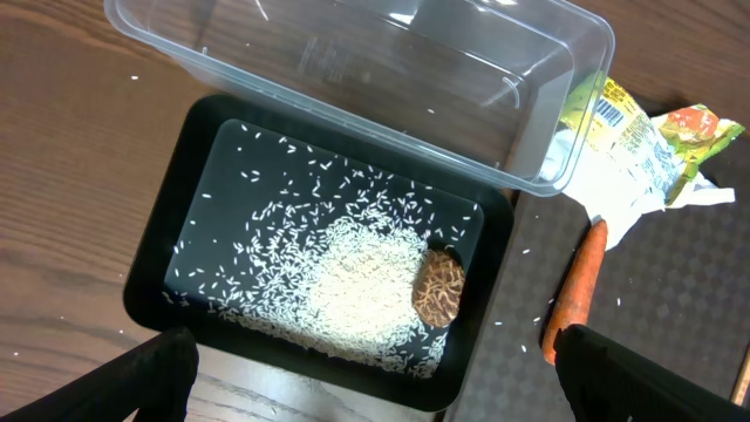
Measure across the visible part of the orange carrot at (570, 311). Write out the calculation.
True size ≈ 13.8 cm
Opposite edges: (551, 364), (605, 221)
Size in the image = √((605 − 551)² + (364 − 221)²) = 153 px
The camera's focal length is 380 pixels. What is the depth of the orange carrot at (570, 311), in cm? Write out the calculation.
Depth = focal length × true size / size in the image = 380 × 13.8 / 153 = 34.3 cm
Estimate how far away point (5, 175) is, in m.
0.311
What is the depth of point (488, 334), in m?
0.343
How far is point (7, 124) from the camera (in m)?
0.313
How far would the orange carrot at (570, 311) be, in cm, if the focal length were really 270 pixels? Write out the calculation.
Depth = focal length × true size / size in the image = 270 × 13.8 / 153 = 24.4 cm
